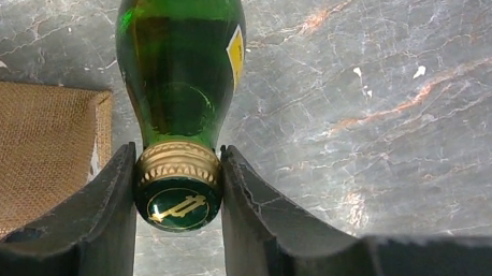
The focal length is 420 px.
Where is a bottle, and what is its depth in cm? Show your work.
Position in the image: (179, 22)
Opposite edges: (127, 86), (235, 86)
Span in the image = 235 − 127 = 108 px
True span ≈ 4.5 cm
Depth = focal length × true span ÷ span in the image = 420 × 4.5 ÷ 108 = 17.5 cm
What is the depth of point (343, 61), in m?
0.310
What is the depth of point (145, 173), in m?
0.123
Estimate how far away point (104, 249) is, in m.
0.070
